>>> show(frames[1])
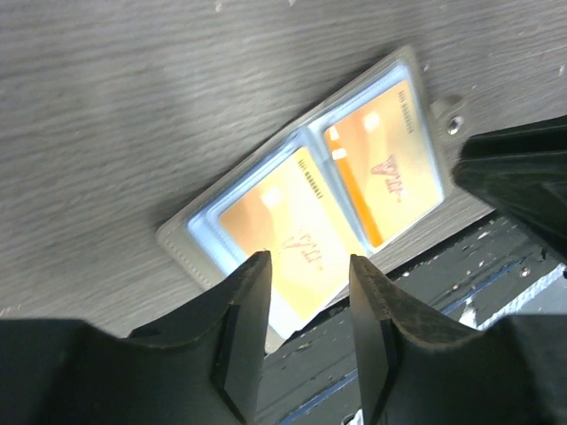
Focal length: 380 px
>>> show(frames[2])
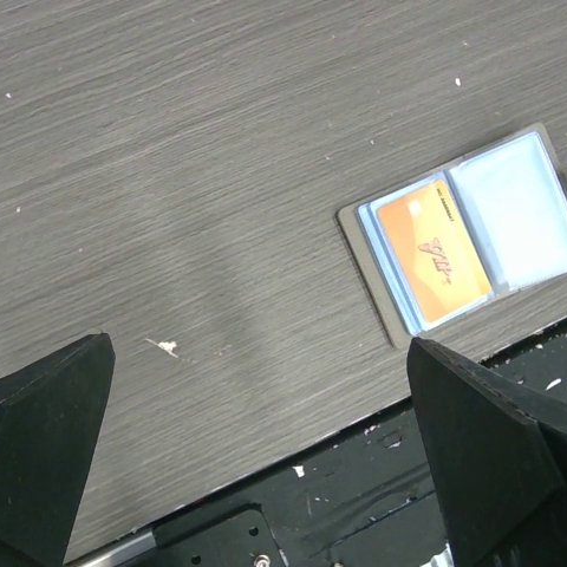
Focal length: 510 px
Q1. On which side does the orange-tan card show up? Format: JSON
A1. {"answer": "right"}

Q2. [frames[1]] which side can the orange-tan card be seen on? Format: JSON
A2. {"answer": "right"}

